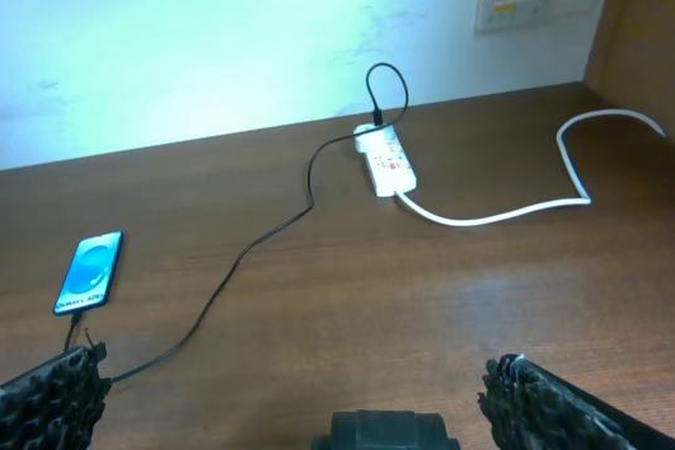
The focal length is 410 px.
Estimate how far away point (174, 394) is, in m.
0.454
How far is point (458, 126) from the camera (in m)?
0.806
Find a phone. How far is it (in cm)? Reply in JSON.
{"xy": [89, 277], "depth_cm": 61.5}
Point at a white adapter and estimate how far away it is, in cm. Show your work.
Position in the image: (376, 144)
Edge pixels: (368, 170), (405, 154)
Span in pixels = √((405 − 368)² + (170 − 154)²) = 40 px
True span ≈ 7.2 cm
Depth = focal length × true span ÷ span in pixels = 410 × 7.2 ÷ 40 = 73.8 cm
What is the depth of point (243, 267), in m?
0.593
